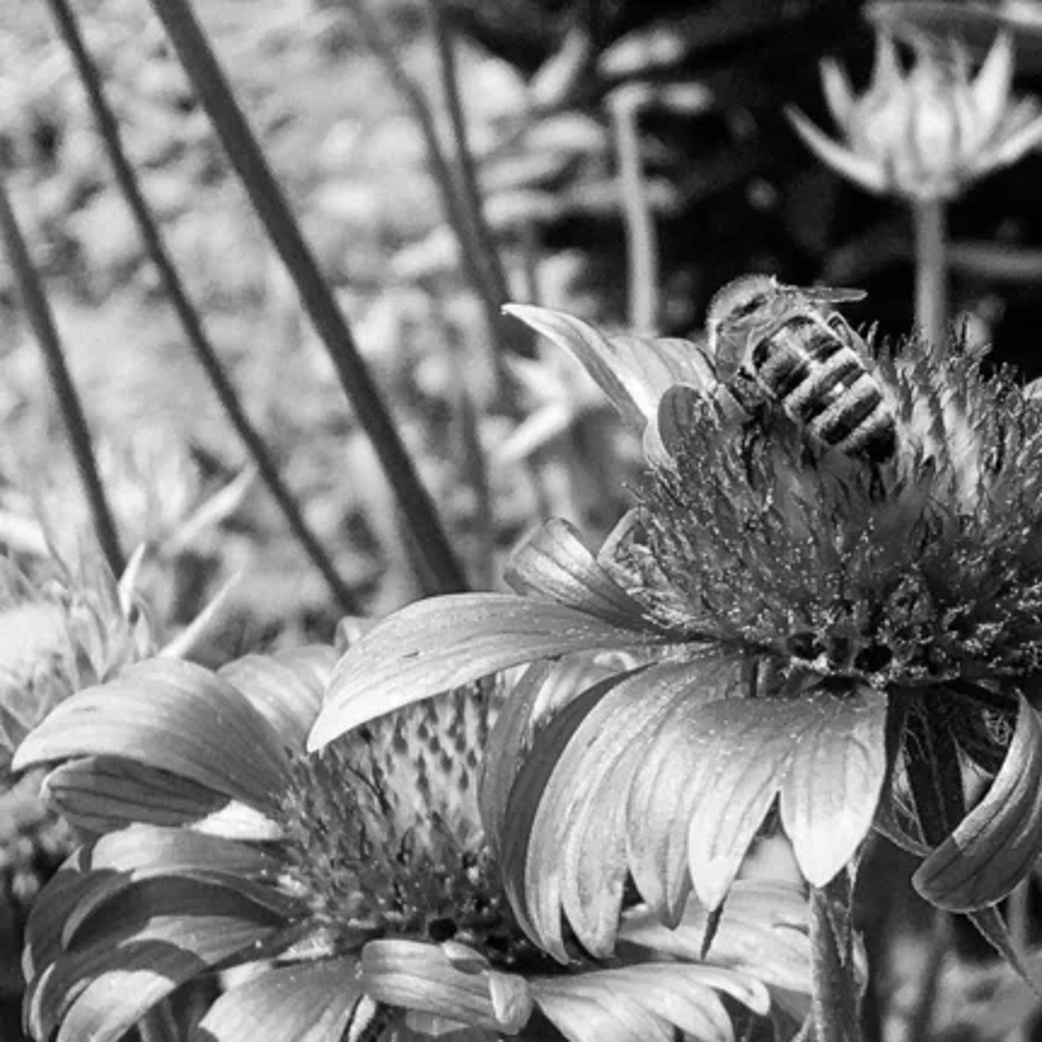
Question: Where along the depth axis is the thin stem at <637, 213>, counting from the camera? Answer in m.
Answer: 0.331 m

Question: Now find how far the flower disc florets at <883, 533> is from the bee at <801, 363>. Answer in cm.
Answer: 1.0 cm

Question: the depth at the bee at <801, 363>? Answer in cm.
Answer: 19.0 cm

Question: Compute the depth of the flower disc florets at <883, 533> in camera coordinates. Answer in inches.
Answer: 7.5 in

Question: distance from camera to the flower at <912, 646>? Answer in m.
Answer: 0.185 m

